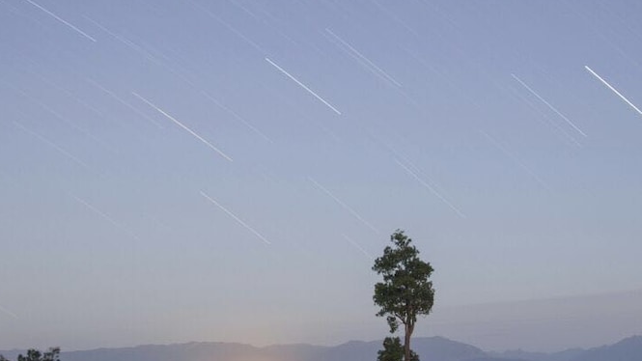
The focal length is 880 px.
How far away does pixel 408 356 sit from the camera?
2582 inches

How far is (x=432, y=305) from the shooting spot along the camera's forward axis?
210 ft

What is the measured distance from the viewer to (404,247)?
6529cm

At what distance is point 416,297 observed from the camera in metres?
63.9

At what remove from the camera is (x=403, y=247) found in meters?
65.3
